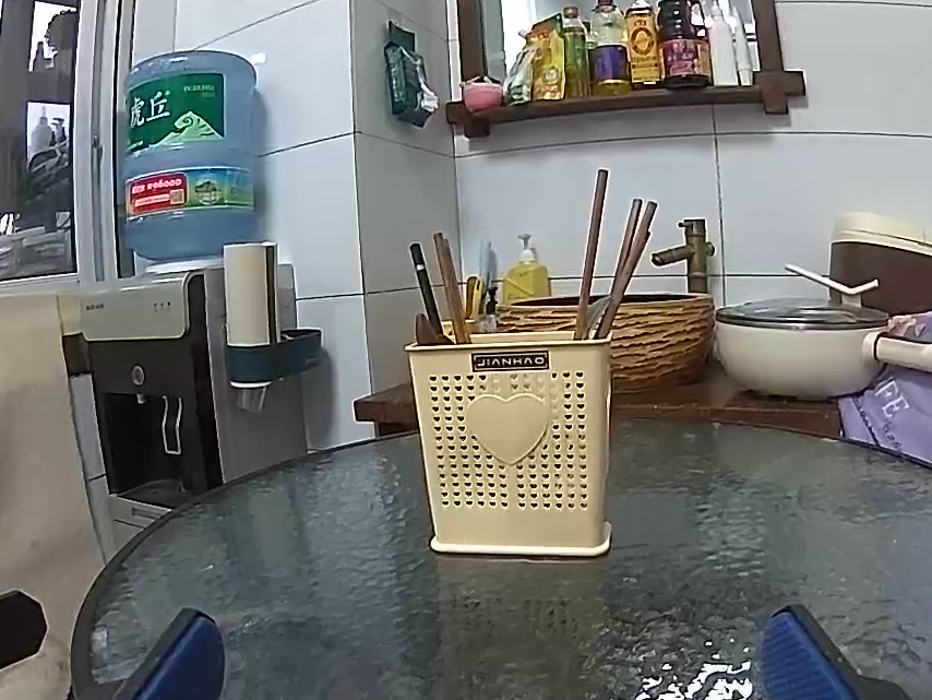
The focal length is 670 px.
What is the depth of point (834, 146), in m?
1.159
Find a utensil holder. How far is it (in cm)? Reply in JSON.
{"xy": [511, 467], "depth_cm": 47.5}
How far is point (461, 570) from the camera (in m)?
0.473
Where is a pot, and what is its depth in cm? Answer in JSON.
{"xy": [784, 345], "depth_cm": 88.2}
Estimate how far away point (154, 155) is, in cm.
101.1
